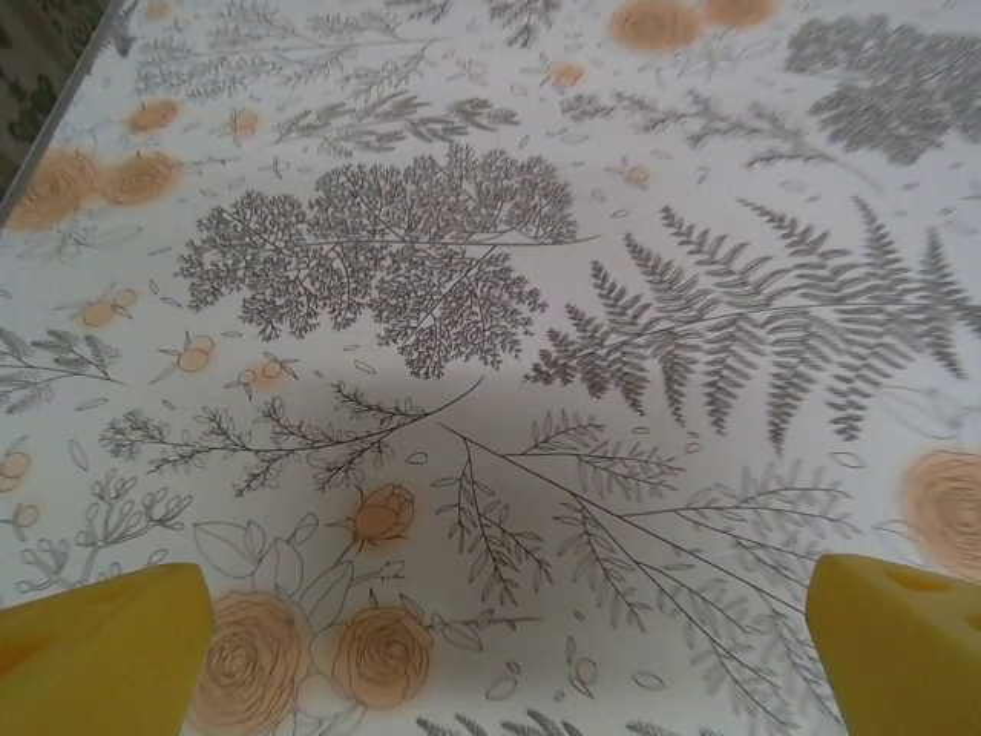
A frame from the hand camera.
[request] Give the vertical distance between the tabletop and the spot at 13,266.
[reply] 0.0 in
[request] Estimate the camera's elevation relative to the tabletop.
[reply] 7.2 in
